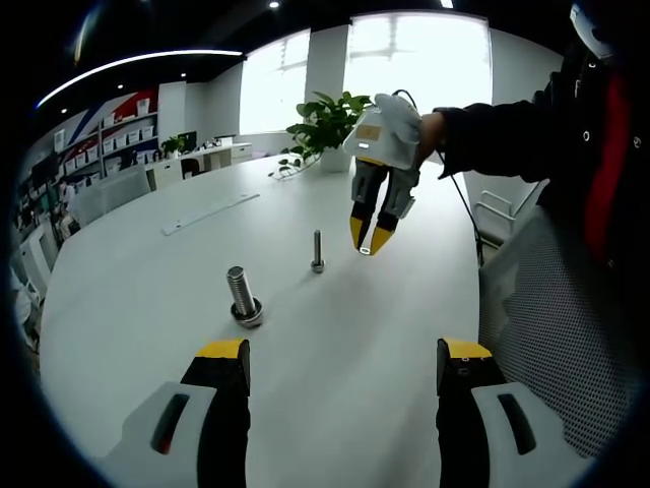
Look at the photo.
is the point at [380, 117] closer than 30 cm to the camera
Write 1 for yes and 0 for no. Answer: 1
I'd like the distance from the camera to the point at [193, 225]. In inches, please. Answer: Approx. 16.0 in
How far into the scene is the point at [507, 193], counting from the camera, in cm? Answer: Approx. 168.9 cm
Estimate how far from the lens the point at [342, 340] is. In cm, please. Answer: Approx. 20.5 cm
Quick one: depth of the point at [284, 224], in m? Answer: Approx. 0.424 m
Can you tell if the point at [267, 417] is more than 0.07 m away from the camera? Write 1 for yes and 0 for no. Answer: 1
